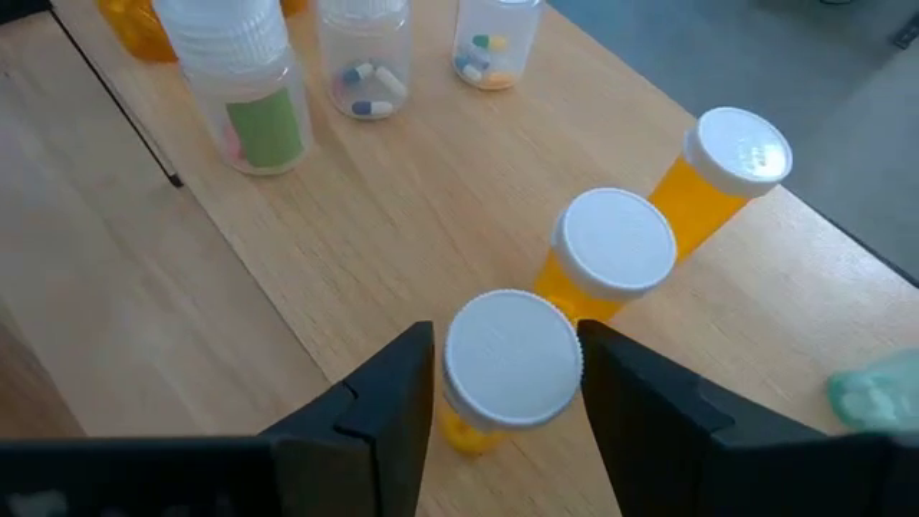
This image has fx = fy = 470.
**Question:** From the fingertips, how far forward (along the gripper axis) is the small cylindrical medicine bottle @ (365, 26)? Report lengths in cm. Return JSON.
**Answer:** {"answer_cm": 8.0}

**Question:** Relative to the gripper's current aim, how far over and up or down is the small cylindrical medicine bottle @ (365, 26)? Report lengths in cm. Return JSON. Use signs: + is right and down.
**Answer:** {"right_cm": -4.6, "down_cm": -7.4}

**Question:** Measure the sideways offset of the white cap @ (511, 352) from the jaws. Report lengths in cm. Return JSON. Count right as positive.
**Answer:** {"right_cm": -0.2}

